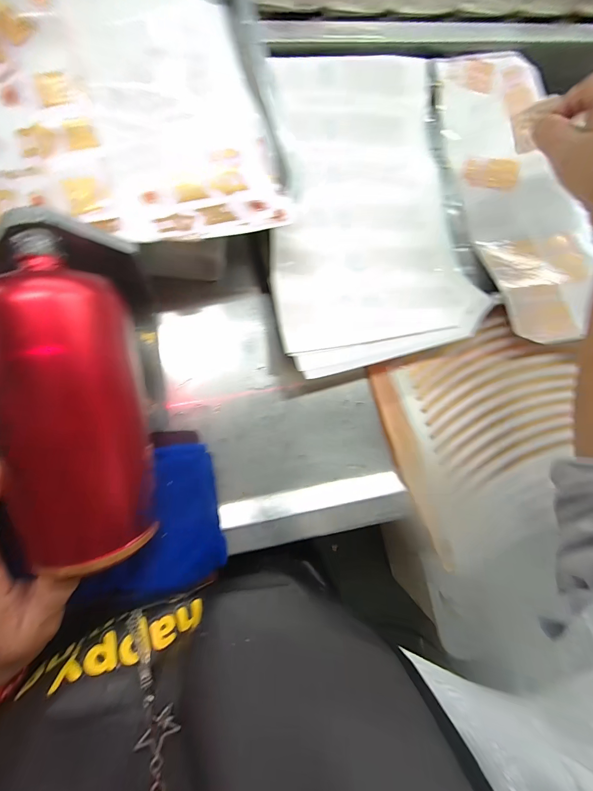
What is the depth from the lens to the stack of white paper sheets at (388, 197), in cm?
33.7
